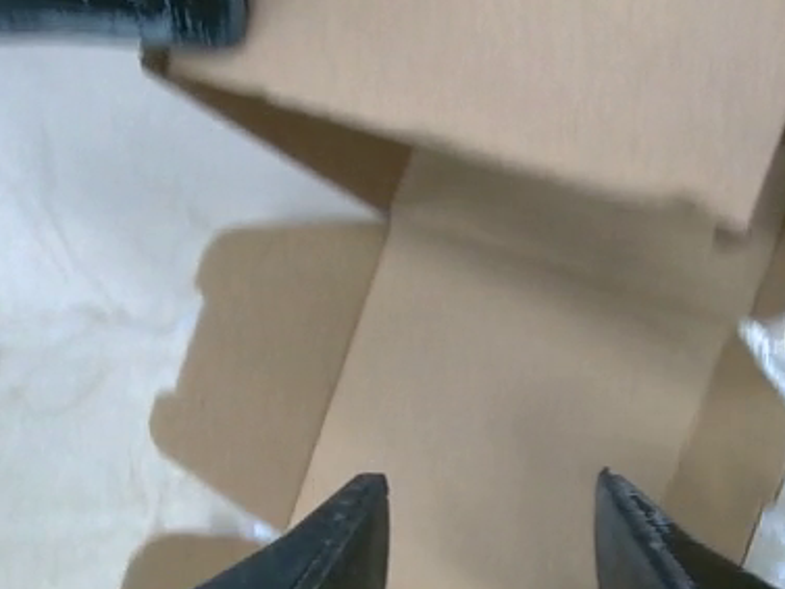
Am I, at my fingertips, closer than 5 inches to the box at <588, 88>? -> yep
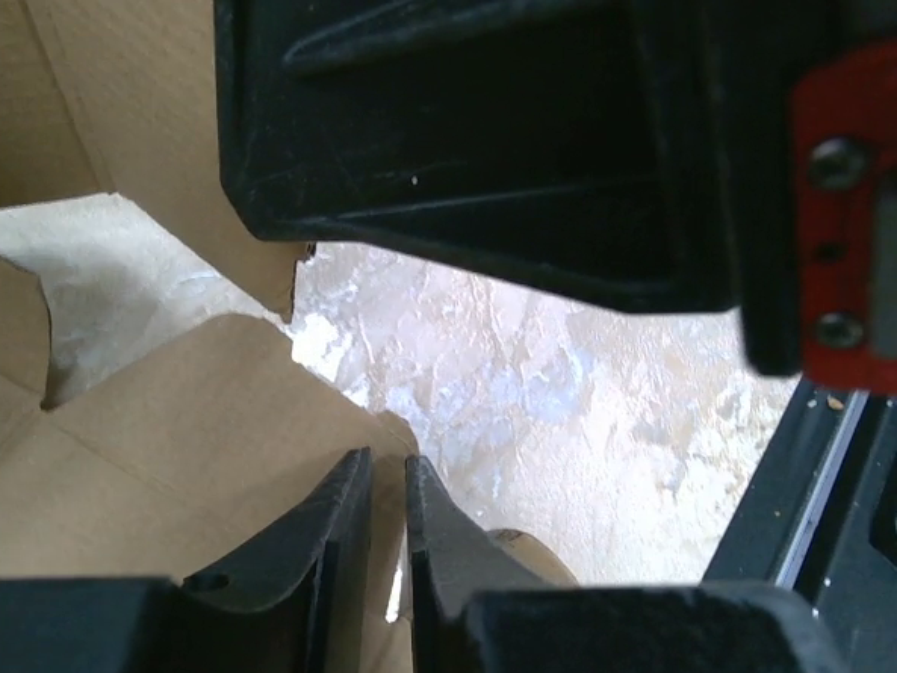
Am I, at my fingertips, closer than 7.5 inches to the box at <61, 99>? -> yep
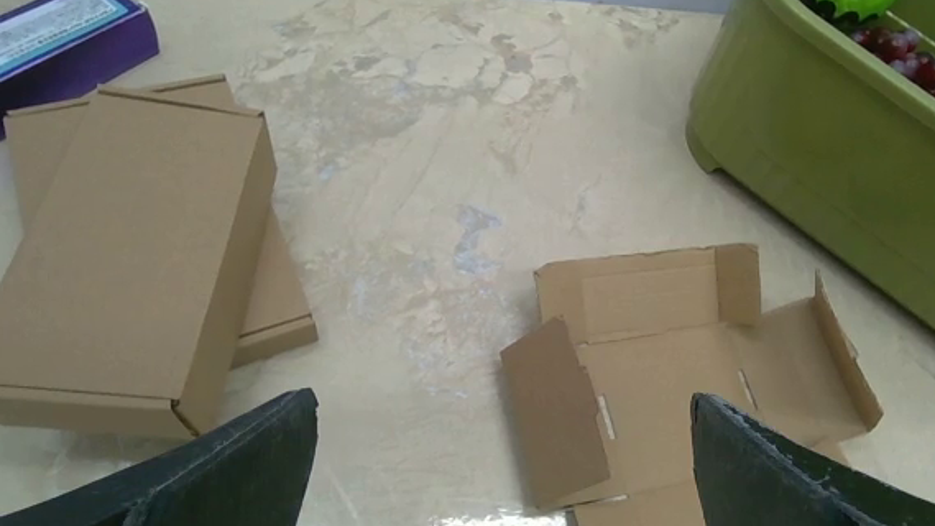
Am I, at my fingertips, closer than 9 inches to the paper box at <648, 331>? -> nope
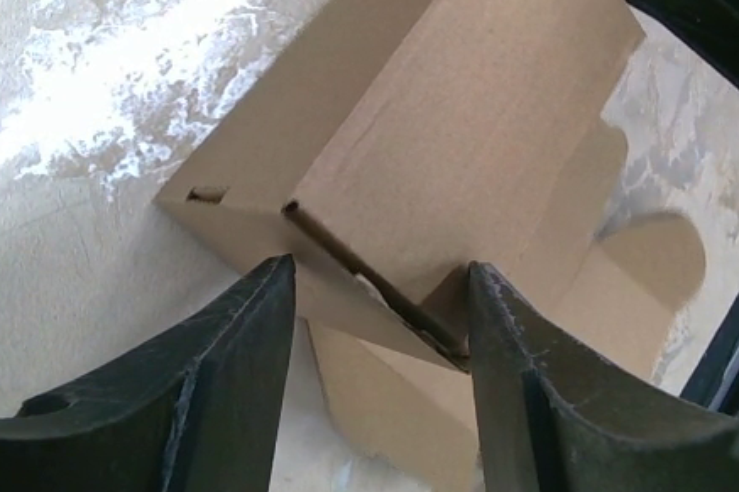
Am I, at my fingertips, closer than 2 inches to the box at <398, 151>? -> yep
